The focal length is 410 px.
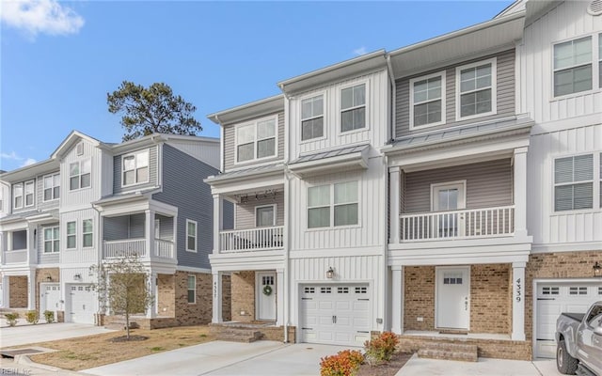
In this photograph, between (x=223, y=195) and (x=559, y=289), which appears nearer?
(x=559, y=289)

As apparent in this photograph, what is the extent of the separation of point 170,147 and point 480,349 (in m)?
15.7

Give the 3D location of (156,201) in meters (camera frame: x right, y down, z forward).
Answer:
(-6.61, 0.62, 18.61)

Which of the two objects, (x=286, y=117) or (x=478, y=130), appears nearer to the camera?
(x=478, y=130)

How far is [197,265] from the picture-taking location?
2070cm

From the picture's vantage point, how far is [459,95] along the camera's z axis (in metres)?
12.1

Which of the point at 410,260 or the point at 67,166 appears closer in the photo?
the point at 410,260

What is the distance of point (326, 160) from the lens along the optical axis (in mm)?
12609

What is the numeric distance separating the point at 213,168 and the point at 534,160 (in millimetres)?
16179

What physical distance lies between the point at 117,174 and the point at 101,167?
81cm

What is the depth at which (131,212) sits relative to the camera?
18906 mm

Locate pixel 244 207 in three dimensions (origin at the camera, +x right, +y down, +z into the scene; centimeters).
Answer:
(-238, 81, 1697)

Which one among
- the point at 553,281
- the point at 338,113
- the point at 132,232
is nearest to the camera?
the point at 553,281

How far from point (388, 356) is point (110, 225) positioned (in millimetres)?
15912

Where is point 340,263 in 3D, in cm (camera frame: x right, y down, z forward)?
(123, 238, 1275)

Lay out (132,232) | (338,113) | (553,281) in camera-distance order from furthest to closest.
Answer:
(132,232) → (338,113) → (553,281)

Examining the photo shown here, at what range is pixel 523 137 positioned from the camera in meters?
10.5

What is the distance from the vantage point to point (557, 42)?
35.6 feet

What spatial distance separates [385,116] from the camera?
12609mm

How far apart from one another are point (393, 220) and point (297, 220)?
3275mm

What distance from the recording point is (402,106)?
1298 centimetres

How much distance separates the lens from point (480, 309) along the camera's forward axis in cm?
1176

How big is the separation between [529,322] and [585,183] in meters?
3.75
